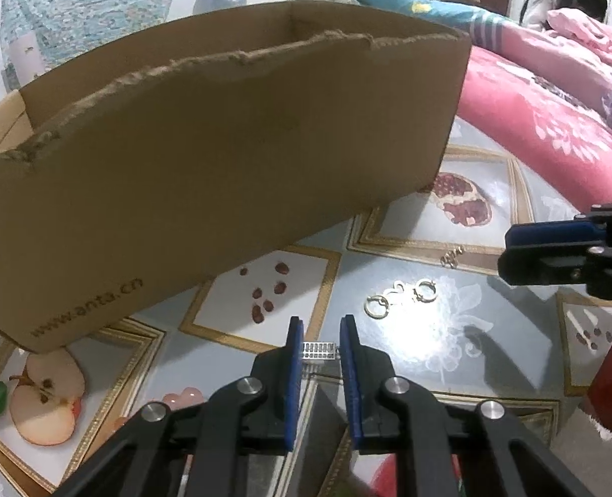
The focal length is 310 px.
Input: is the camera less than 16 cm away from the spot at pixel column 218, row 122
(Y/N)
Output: Y
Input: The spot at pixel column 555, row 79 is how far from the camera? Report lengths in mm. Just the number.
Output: 398
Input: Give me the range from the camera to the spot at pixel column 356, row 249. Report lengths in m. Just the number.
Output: 0.174
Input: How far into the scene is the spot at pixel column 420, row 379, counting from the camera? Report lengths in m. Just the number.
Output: 0.123
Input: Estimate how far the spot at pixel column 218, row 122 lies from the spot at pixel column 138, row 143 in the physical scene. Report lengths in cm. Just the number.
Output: 3.0
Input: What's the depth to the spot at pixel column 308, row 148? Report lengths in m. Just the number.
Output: 0.134
